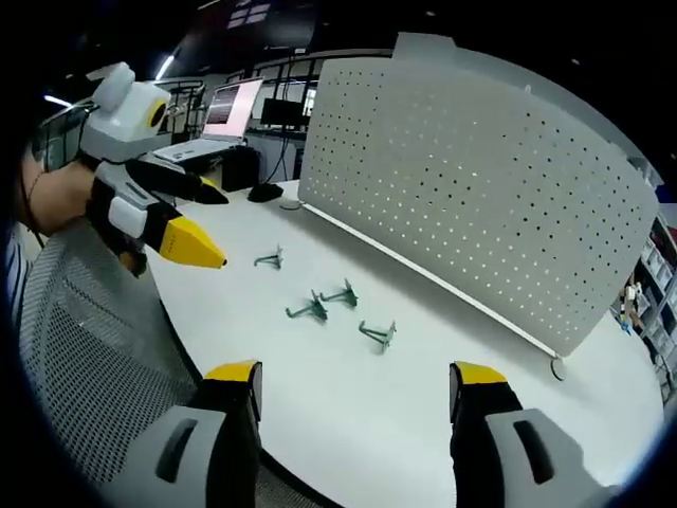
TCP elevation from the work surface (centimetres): 10.3
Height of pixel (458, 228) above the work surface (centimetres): 11.0
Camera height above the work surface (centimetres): 21.5
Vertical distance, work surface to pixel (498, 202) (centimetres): 18.0
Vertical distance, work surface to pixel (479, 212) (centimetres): 15.0
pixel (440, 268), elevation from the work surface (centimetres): 2.8
